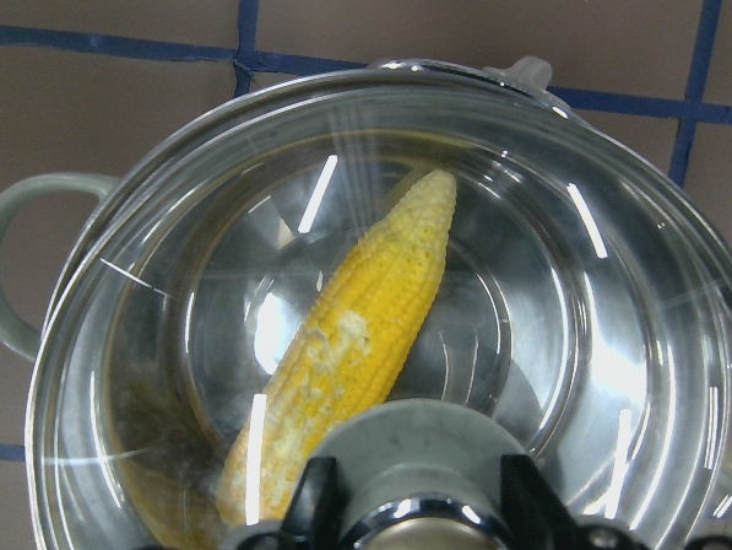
Depth reading at pixel (351, 397)? Answer: The camera is 0.235m from pixel (351, 397).
Which is farther away in this picture, pixel (343, 122) or pixel (168, 20)? Answer: I'd go with pixel (168, 20).
What's the depth of pixel (210, 11) in this frame? Answer: Somewhere near 0.296m.
i need the depth for pixel (0, 16) Answer: Approximately 0.296m.
